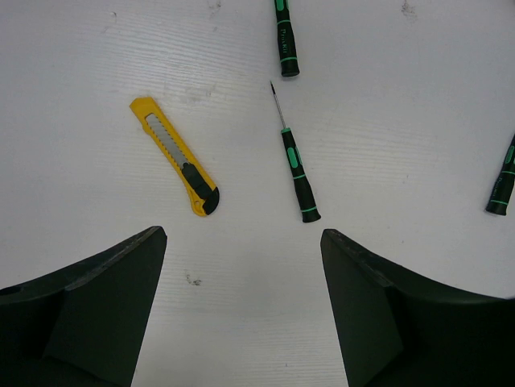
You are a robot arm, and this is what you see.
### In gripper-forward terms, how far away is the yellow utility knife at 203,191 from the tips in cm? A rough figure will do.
12 centimetres

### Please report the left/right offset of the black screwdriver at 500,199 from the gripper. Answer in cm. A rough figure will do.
Right 28 centimetres

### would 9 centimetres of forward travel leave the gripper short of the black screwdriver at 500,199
Yes

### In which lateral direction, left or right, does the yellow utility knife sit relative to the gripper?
Left

